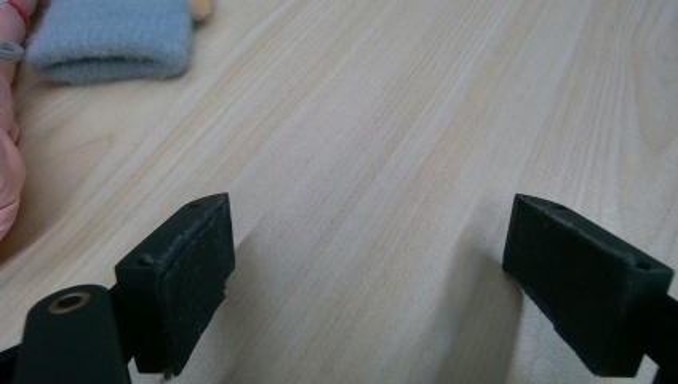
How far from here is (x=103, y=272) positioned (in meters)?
0.103

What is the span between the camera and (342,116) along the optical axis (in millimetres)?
131

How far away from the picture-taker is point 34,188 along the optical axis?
4.57 inches

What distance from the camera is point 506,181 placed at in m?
0.117

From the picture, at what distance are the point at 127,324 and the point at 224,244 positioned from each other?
0.090 ft

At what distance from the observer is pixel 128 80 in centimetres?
13.9

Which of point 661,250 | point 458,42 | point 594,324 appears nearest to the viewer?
point 594,324

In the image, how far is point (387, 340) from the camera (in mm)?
95

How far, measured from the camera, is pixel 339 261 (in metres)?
0.105

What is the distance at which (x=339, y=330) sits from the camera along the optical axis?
0.096 m

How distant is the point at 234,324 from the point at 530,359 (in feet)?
0.266

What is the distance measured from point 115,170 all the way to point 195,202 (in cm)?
5.7

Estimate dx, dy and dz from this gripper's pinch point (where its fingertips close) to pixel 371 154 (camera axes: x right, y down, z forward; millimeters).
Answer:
(2, -21, 9)

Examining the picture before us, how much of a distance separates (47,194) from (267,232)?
76mm

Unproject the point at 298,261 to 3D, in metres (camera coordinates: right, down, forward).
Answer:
(-0.012, 0.021, 0.105)

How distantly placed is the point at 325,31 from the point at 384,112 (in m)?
0.052

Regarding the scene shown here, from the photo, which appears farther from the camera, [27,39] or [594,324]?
[27,39]

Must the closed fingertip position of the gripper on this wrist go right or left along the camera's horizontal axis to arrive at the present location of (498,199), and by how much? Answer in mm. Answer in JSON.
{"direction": "right", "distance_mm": 43}

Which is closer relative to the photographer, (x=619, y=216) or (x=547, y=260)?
(x=547, y=260)

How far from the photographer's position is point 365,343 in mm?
94

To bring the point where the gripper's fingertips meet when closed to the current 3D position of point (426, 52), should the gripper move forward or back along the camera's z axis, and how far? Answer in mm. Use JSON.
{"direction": "forward", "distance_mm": 33}

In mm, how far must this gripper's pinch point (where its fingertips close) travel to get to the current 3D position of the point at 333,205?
12

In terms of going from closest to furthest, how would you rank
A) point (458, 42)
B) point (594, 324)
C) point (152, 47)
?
point (594, 324), point (152, 47), point (458, 42)

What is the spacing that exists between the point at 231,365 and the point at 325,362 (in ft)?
0.082

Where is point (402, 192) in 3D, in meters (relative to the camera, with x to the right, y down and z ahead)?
(0.021, 0.000, 0.116)

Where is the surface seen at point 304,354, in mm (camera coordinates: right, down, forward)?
(-9, 44, 93)

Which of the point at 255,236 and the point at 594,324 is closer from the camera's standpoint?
the point at 594,324
